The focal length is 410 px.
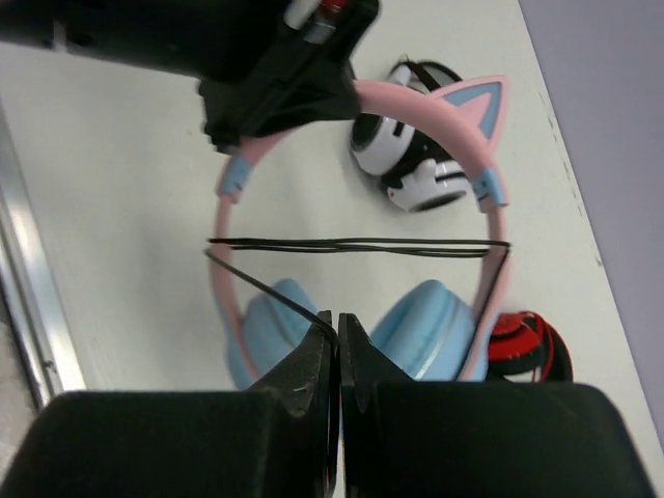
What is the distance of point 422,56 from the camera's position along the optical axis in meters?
0.540

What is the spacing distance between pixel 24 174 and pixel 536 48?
693 mm

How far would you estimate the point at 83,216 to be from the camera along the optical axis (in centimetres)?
36.1

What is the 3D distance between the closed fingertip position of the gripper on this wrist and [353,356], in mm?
52

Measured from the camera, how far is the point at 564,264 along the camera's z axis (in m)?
0.598

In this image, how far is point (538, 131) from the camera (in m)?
0.613

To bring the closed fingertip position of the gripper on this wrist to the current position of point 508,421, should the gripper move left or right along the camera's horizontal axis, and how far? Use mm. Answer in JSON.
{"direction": "right", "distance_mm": 16}

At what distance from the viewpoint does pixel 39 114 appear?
35.8cm

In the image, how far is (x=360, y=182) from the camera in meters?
0.478

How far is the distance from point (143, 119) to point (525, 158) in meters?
0.505

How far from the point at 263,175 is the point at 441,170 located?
0.185 metres

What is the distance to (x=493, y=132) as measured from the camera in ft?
0.801

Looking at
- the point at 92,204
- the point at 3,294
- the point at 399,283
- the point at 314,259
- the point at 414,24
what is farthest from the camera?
the point at 414,24

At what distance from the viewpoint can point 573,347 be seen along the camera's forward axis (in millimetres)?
583

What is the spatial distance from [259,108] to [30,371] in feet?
1.008

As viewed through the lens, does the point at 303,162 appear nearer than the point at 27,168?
No

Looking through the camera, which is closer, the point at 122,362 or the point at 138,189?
the point at 122,362

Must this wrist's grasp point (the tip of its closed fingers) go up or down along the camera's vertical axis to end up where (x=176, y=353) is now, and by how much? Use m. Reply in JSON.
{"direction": "down", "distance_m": 0.071}

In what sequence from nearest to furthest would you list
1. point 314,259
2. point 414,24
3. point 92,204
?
point 92,204, point 314,259, point 414,24

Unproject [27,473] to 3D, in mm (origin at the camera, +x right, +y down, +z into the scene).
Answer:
(-23, 16, 30)

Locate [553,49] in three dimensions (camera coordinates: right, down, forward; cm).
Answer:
(32.6, -30.6, 60.8)

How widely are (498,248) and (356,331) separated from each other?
0.149 m

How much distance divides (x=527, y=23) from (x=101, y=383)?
0.744 meters

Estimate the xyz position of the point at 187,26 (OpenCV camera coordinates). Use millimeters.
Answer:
(-49, -74, 133)

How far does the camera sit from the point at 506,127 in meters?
0.586

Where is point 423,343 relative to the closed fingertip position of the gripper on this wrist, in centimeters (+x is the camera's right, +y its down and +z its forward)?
(4.8, 2.6, 7.0)

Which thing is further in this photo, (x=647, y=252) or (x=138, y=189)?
(x=647, y=252)
